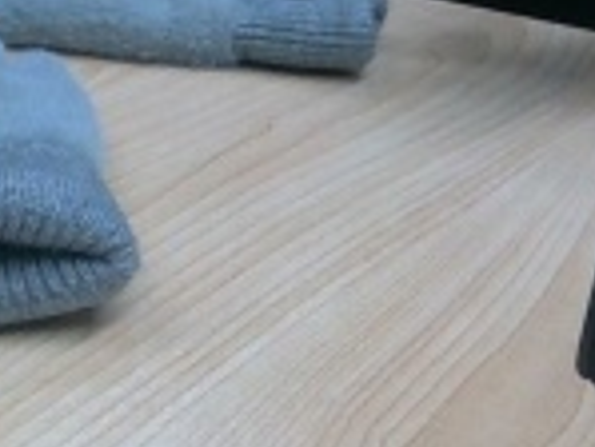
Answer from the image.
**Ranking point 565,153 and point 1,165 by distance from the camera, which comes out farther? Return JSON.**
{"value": "point 565,153"}

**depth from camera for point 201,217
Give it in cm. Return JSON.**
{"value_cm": 27.4}

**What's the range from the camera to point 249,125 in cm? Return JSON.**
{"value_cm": 34.2}

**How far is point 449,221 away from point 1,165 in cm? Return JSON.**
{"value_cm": 14.6}

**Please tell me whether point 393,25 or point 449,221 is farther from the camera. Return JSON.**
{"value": "point 393,25"}

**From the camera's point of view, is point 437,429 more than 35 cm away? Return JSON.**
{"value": false}

